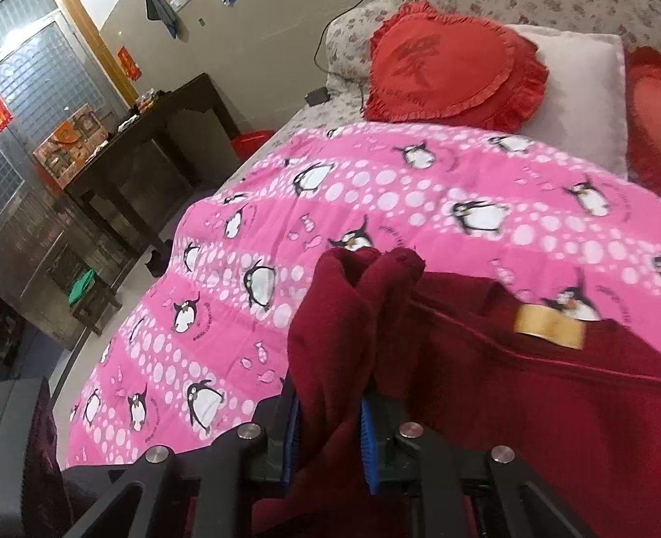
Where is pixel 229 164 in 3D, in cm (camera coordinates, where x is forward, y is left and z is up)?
(187.2, 66.5, 70.5)

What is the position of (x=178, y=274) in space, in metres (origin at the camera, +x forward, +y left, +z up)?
(0.441, 0.241, -0.004)

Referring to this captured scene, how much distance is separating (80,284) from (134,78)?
1479 millimetres

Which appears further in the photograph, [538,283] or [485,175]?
[485,175]

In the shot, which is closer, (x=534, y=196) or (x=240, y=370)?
(x=534, y=196)

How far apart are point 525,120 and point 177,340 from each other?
622 mm

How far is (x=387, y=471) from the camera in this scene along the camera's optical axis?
0.061m

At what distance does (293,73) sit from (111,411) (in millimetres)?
1416

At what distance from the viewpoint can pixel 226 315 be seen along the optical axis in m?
0.318

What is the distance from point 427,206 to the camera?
0.261 m

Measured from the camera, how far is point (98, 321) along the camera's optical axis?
5.088ft

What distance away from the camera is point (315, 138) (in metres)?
0.594

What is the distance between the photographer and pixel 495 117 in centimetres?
42.4

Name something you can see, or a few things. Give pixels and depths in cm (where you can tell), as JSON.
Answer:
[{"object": "tan label", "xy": [549, 326], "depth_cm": 14.6}, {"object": "dark wooden table", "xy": [142, 145]}, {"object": "white pillow", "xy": [576, 92]}, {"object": "quilt", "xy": [379, 200], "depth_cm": 28.0}]

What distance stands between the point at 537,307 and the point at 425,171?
18.2cm

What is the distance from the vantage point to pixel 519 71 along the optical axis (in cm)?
36.2

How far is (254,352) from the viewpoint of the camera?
282mm

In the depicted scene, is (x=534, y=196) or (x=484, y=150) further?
(x=484, y=150)
